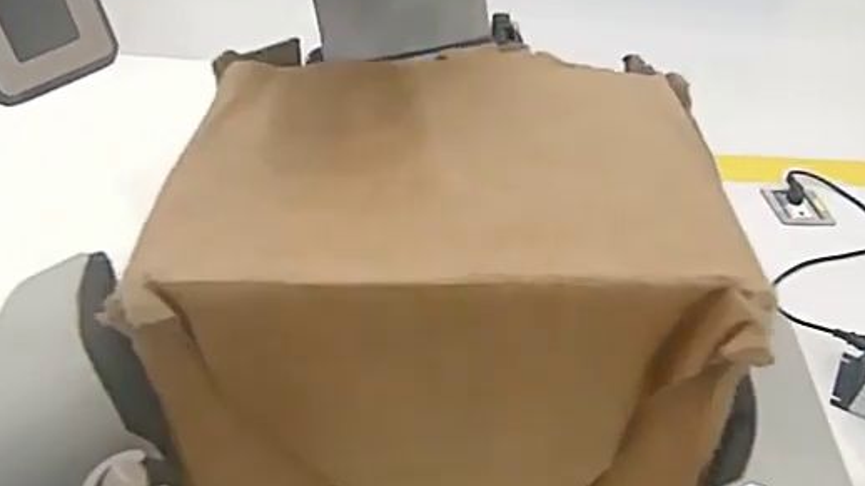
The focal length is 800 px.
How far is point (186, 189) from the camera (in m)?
0.100
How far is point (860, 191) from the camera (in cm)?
170.8
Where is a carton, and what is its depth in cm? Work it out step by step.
Location: (431, 226)
Edges: (151, 377), (742, 377)
Apparent size = 742 - 151 = 591 px
Real size ≈ 6.8 cm
Distance = focal length × real size / apparent size = 800 × 6.8 / 591 = 9.2 cm
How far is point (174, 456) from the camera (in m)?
0.096
